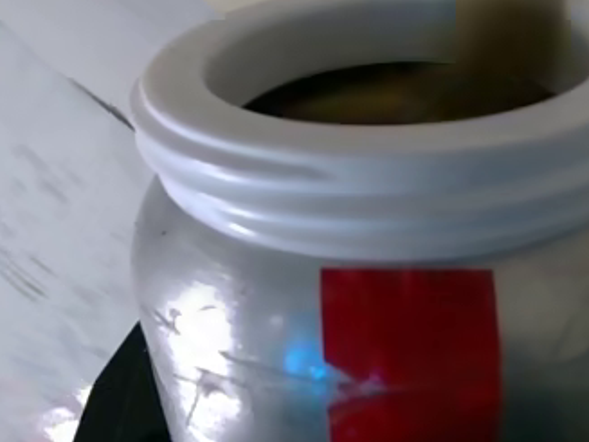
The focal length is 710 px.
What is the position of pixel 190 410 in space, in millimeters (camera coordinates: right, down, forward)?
(-11, 20, 75)

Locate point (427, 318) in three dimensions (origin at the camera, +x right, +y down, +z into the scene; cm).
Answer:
(1.2, 0.8, 6.1)

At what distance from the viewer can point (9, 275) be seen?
0.600 m

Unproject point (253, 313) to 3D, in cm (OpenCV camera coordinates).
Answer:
(-0.4, 0.8, 6.6)

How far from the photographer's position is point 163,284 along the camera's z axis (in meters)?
0.072

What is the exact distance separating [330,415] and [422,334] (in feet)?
0.039

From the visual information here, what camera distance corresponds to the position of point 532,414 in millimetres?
64

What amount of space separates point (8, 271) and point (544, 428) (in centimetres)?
59.4

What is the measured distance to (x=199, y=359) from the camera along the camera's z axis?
71 mm

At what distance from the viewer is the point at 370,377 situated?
6.2cm

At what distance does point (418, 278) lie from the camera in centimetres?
6.1

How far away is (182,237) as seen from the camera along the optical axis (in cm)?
7.0

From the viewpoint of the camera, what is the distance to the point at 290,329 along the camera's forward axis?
0.064m

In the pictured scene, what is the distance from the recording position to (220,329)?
0.224ft
